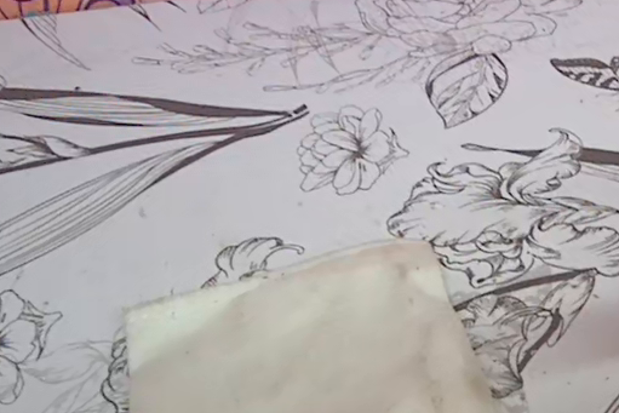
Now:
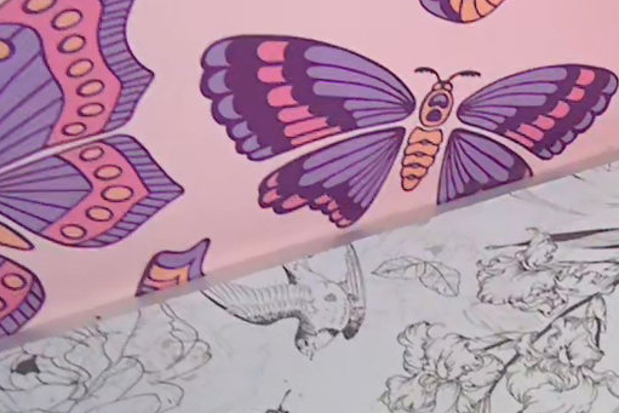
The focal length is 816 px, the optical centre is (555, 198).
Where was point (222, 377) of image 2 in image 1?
[592, 19]
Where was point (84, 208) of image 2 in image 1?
out of view
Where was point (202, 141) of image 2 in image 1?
out of view
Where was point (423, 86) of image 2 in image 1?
out of view
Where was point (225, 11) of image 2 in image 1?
out of view
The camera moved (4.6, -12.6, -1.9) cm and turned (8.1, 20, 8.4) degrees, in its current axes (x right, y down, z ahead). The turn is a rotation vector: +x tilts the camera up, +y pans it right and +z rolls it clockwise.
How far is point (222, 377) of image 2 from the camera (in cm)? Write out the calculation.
Match in image 1: (592, 19)
Lens distortion: small, but non-square pixels can throw off triangulation
Depth by eye ≈ 50.8 cm
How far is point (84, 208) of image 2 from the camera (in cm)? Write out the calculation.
Match in image 1: out of view, so can't triangulate
Depth by eye ≈ 53.3 cm
